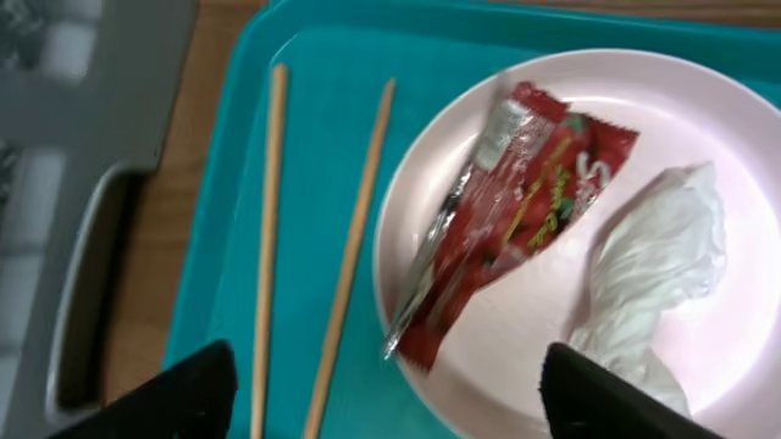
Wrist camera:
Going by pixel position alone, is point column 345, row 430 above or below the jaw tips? Point column 345, row 430 appears below the jaw tips in the photo.
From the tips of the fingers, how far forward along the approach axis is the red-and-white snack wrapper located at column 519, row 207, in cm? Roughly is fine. Along the tool axis, the red-and-white snack wrapper located at column 519, row 207 sits beyond the tool tip by 9 centimetres.
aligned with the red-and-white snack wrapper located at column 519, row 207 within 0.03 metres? Nope
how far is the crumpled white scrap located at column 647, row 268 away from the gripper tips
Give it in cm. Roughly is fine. The distance separating the crumpled white scrap located at column 647, row 268 from the fingertips is 14 centimetres.
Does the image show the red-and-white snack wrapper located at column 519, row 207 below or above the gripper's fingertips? In the image, the red-and-white snack wrapper located at column 519, row 207 is above the gripper's fingertips.
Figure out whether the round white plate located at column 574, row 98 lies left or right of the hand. To reach the round white plate located at column 574, row 98, the hand has to go right.
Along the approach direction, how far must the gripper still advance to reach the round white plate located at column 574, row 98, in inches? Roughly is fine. To be level with the round white plate located at column 574, row 98, the gripper must still advance 4 inches.
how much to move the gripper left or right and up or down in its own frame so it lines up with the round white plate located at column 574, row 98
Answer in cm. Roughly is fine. In the tool frame, pointing the fingers straight at the round white plate located at column 574, row 98 calls for a shift of 8 centimetres to the right and 5 centimetres up.
